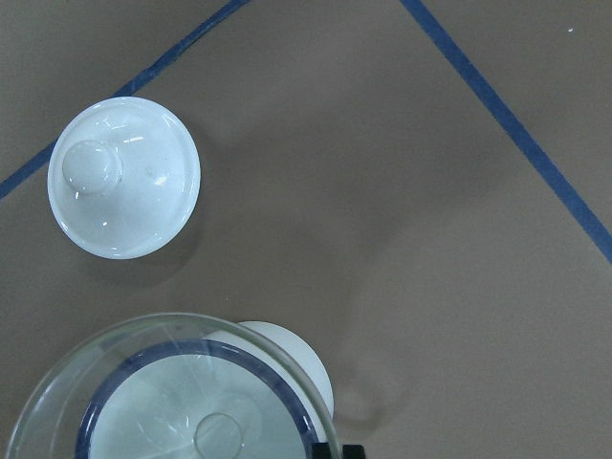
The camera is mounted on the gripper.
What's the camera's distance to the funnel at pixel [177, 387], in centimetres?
About 19.3 cm.
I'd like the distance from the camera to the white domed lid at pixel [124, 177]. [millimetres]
About 271 mm.
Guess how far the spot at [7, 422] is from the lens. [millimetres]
About 305 mm.
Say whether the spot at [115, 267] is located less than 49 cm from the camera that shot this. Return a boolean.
True
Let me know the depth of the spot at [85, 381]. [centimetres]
About 19.1 cm.
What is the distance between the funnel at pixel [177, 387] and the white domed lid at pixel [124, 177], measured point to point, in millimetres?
About 139 mm.
